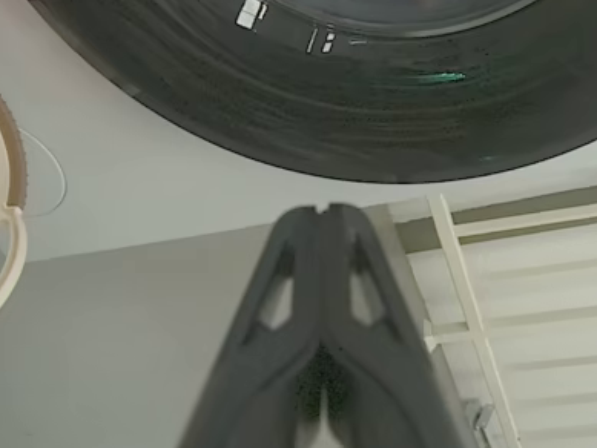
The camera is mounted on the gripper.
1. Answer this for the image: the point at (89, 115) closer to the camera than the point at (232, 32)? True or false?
False
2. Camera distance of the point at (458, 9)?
The point at (458, 9) lies at roughly 441 mm from the camera.
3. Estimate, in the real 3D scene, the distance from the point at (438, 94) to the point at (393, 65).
Straight-line distance, the point at (438, 94) to the point at (393, 65): 33 mm.
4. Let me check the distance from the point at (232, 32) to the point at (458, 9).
The actual distance between the point at (232, 32) and the point at (458, 9) is close to 140 mm.
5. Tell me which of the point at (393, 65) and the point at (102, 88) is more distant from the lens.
Ranking the point at (393, 65) and the point at (102, 88) by depth, the farther comes out as the point at (102, 88).
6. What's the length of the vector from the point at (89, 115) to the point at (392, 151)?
The point at (89, 115) and the point at (392, 151) are 228 mm apart.
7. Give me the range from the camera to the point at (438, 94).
In this image, the depth of the point at (438, 94) is roughly 456 mm.
